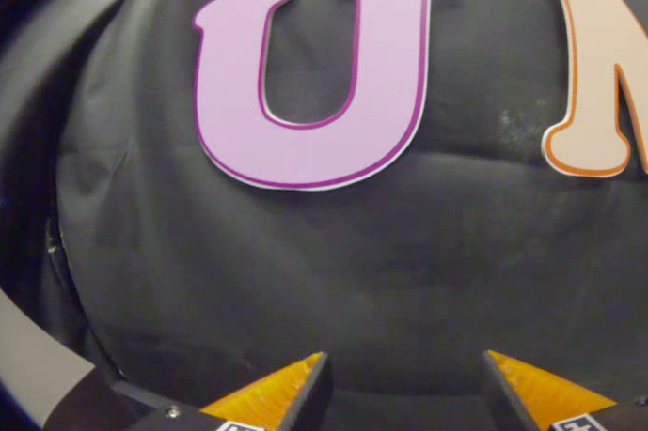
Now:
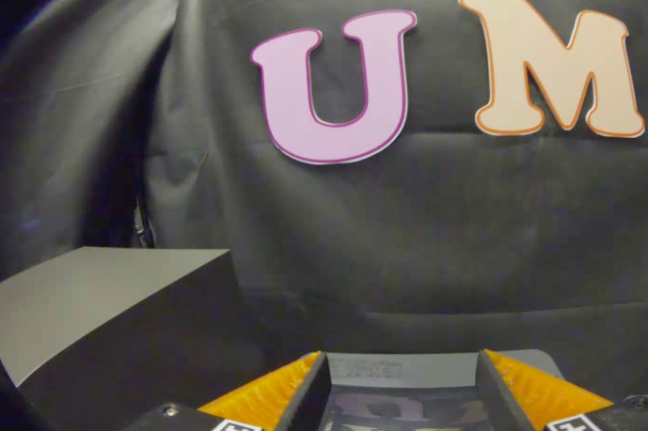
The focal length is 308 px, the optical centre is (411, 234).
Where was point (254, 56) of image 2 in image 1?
[198, 18]
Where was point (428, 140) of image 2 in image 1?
[449, 167]
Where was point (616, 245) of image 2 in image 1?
out of view
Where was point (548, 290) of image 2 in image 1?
[568, 370]
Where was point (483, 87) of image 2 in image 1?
[554, 93]
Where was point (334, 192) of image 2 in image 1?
[287, 235]
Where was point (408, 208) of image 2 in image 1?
[402, 271]
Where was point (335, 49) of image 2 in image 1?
[315, 6]
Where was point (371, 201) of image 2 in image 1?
[345, 254]
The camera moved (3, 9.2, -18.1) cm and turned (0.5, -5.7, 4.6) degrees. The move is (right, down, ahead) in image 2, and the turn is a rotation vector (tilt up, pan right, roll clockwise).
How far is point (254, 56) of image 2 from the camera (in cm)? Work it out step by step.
Match in image 1: (198, 18)
Lens distortion: too large to triangulate
Estimated depth ≈ 40.8 cm
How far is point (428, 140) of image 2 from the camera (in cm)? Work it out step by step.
Match in image 1: (449, 167)
Lens distortion: too large to triangulate
Estimated depth ≈ 44.5 cm
